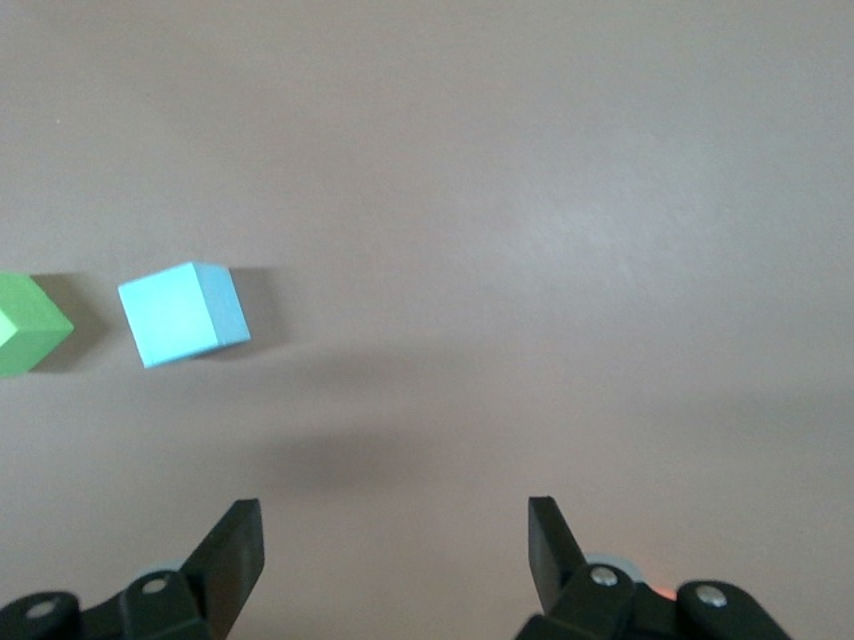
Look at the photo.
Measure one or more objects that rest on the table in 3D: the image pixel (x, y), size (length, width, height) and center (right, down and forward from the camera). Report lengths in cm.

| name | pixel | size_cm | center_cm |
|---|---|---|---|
| light blue cube | [187, 310] | [6.3, 6.3, 5.8] | [-17.5, -0.5, 38.7] |

